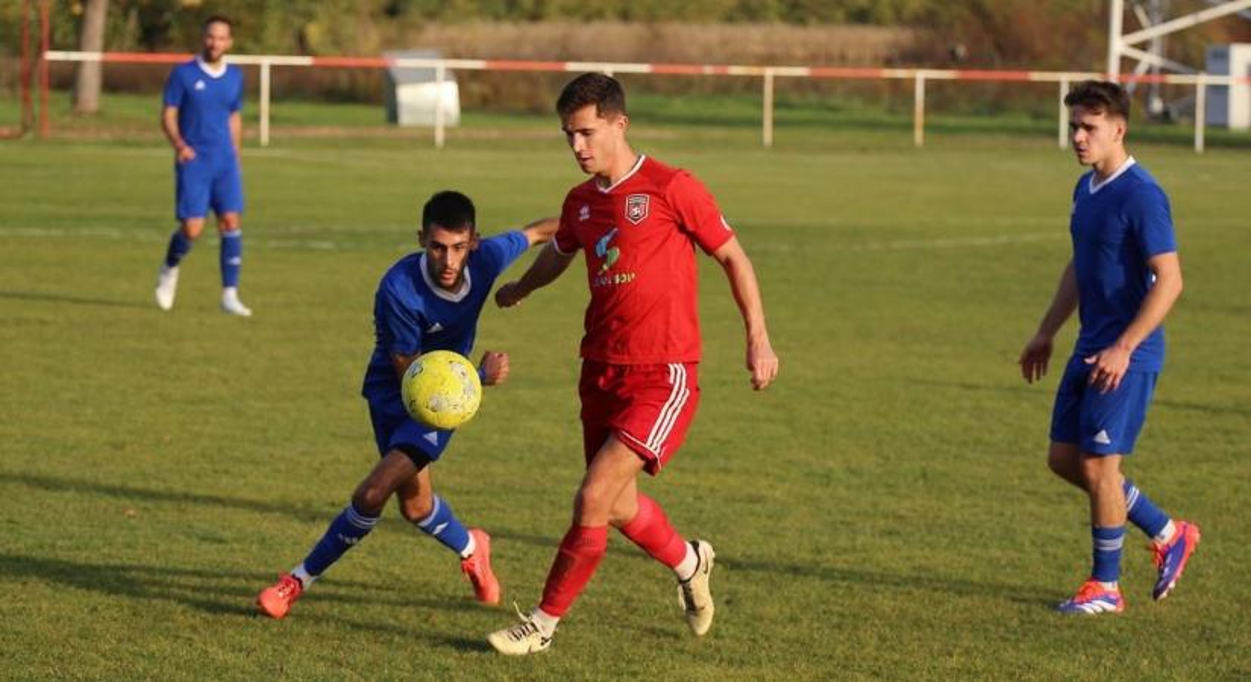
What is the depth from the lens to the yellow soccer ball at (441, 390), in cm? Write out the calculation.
Edge pixels: (401, 390), (483, 390)
Physical size across the line of sight ~ 27.1 cm
Size in pixels = 483 - 401 = 82 px
Focal length ~ 4120 px
Depth = focal length * physical size / size in pixels = 4120 * 27.1 / 82 = 1361.6 cm
